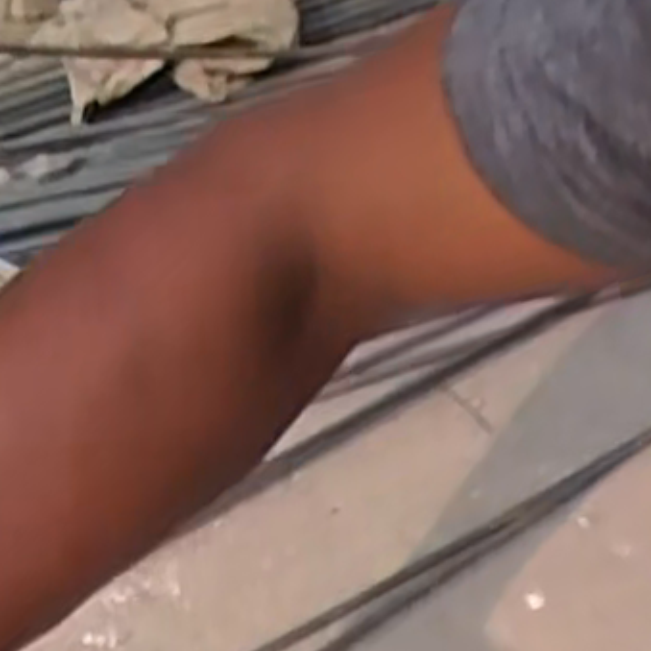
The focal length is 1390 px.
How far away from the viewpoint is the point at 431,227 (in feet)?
1.065

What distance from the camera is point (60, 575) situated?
1.155 ft

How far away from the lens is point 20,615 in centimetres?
34.8

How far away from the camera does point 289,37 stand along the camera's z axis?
3.427 feet

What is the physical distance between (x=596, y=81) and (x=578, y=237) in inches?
1.34

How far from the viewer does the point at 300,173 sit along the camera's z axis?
339 mm

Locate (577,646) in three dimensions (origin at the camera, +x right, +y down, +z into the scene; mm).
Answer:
(129, 164, 717)

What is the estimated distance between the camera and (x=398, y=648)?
727 millimetres

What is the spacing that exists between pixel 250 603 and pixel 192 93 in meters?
0.428

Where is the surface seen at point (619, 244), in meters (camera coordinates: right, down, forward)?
(0.063, -0.017, 0.293)

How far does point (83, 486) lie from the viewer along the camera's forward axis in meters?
0.349

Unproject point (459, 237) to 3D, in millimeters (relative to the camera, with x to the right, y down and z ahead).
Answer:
(32, -21, 324)

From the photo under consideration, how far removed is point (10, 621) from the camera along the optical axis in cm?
34.7

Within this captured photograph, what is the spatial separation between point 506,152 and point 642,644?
1.549 feet

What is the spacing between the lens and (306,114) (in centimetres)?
35.5
